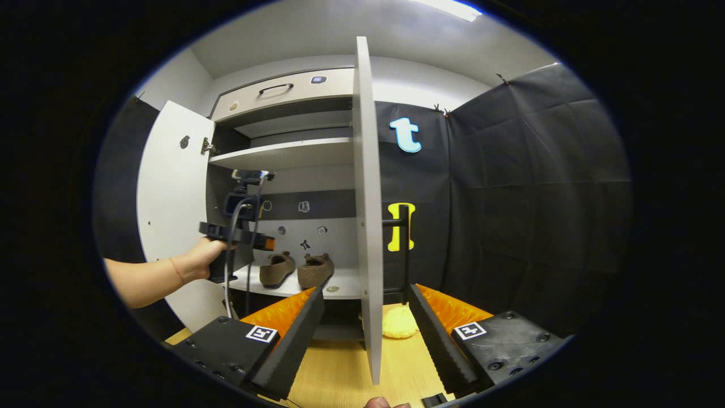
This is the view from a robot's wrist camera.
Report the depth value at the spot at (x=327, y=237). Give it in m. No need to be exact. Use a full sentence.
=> The distance between the lens and the spot at (x=327, y=237) is 0.73 m.
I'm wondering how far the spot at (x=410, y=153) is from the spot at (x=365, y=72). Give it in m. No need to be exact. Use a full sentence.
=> Measured point to point, the spot at (x=365, y=72) and the spot at (x=410, y=153) are 1.07 m apart.
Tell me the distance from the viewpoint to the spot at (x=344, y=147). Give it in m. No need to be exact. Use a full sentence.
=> The camera's distance to the spot at (x=344, y=147) comes out to 0.49 m.
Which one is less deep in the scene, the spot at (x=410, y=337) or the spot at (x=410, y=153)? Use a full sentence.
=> In this photo, of the spot at (x=410, y=337) and the spot at (x=410, y=153), the one closer to the camera is the spot at (x=410, y=337).
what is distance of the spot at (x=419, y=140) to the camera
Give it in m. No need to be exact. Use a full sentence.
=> Looking through the camera, the spot at (x=419, y=140) is about 1.17 m away.
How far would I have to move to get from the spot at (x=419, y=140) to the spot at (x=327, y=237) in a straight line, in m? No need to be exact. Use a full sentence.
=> The distance of the spot at (x=419, y=140) from the spot at (x=327, y=237) is about 0.99 m.
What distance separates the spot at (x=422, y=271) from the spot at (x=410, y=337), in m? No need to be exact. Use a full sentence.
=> The distance of the spot at (x=422, y=271) from the spot at (x=410, y=337) is about 0.64 m.
